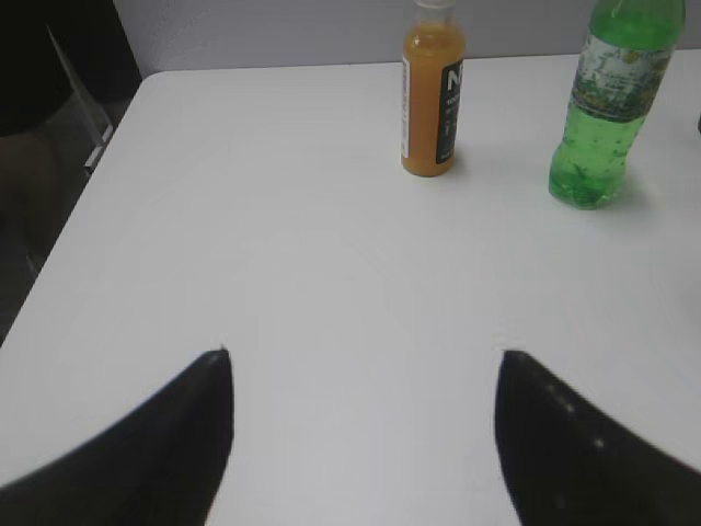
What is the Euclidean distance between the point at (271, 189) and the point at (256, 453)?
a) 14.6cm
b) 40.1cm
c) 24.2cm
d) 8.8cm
c) 24.2cm
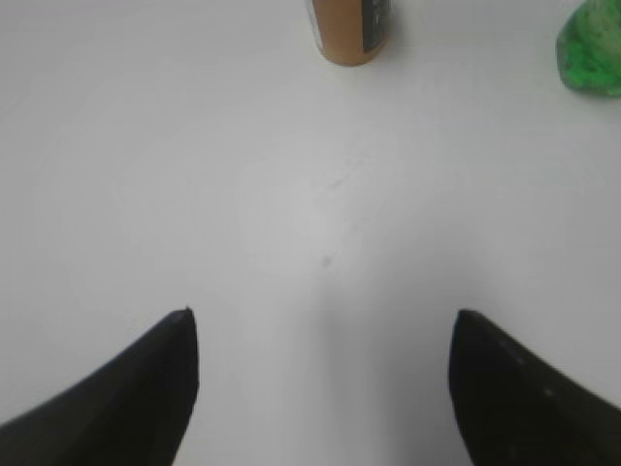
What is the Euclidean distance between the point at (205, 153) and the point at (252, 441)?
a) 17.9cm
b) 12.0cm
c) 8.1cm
a) 17.9cm
